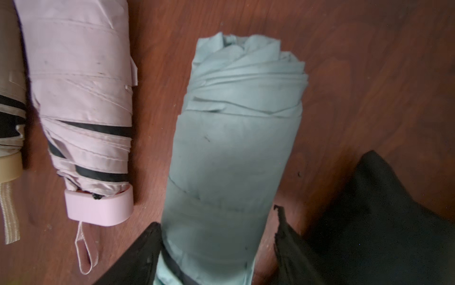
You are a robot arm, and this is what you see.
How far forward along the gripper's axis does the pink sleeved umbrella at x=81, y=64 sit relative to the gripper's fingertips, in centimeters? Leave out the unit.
4.3
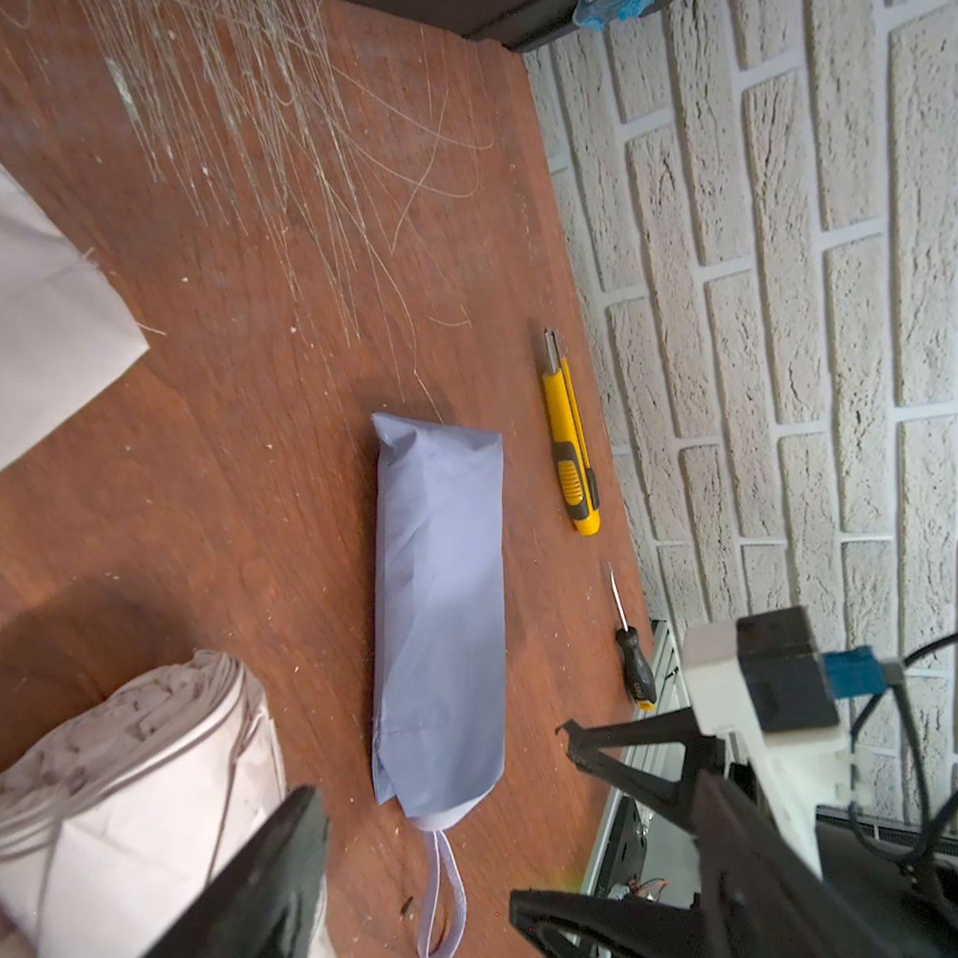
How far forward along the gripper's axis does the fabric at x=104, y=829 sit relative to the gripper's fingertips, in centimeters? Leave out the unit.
1.2
